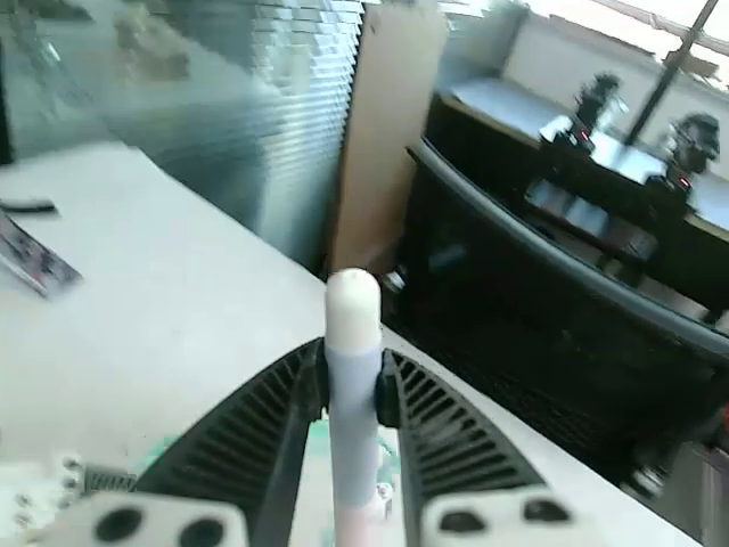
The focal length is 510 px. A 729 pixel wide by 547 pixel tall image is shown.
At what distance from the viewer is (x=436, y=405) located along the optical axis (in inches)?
4.39

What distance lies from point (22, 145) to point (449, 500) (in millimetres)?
872

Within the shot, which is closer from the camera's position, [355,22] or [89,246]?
[89,246]

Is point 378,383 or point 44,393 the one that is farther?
point 44,393

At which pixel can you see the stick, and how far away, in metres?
[353,377], 0.132 metres

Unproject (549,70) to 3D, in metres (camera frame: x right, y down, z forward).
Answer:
(0.698, -0.832, 2.105)

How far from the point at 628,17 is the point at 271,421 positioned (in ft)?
7.250

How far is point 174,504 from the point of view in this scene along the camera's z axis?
75 mm

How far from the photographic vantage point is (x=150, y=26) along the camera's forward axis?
84.0cm

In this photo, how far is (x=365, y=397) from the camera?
5.35 inches

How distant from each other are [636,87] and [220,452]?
2222 mm

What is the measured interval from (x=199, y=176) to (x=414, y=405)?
3.490 ft

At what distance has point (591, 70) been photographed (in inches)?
79.84

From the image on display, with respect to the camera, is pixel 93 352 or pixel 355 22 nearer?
pixel 93 352

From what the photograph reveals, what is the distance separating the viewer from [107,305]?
55.0 centimetres

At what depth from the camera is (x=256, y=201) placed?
4.187ft

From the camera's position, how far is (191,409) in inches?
19.08

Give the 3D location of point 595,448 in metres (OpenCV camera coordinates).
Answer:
(0.344, 0.277, 0.819)
